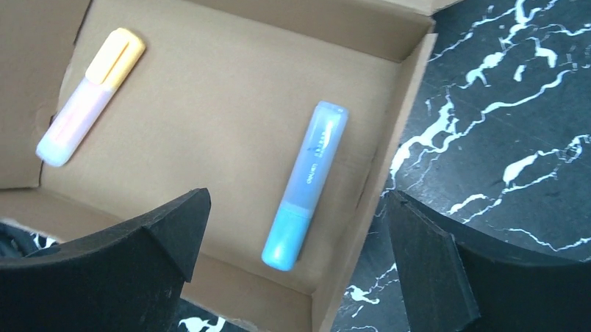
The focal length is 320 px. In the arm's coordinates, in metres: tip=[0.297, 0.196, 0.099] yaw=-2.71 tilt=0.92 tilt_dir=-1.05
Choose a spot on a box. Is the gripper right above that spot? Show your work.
Box: at (264, 45)
Going straight down, the gripper lands at: (311, 189)
Gap right in the image ≈ -0.035 m
Gap up in the image ≈ 0.104 m
Image right, in the arm's axes = (cos(yaw), sin(yaw)) = (cos(-2.71), sin(-2.71)) = (-0.908, -0.418)
Image up, in the arm's axes = (-sin(yaw), cos(yaw)) = (0.418, -0.908)
Move = gap right · image right + gap up · image up = -0.035 · (-0.908, -0.418) + 0.104 · (0.418, -0.908) = (0.075, -0.080) m
New position = tip + move = (0.297, 0.196) + (0.075, -0.080) = (0.372, 0.116) m
Length of the move = √(0.075² + (-0.080)²) = 0.110 m
Lined up (within 0.02 m)? 0.110 ≥ 0.02, so no
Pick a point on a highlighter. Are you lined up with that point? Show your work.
Highlighter: at (117, 56)
Going straight down, the gripper lands at: (311, 189)
Gap right in the image ≈ -0.141 m
Gap up in the image ≈ 0.097 m
Image right, in the arm's axes = (cos(yaw), sin(yaw)) = (cos(-2.71), sin(-2.71)) = (-0.908, -0.418)
Image up, in the arm's axes = (-sin(yaw), cos(yaw)) = (0.418, -0.908)
Move = gap right · image right + gap up · image up = -0.141 · (-0.908, -0.418) + 0.097 · (0.418, -0.908) = (0.169, -0.029) m
New position = tip + move = (0.297, 0.196) + (0.169, -0.029) = (0.466, 0.167) m
Length of the move = √(0.169² + (-0.029)²) = 0.171 m
Lined up (within 0.02 m)? 0.171 ≥ 0.02, so no
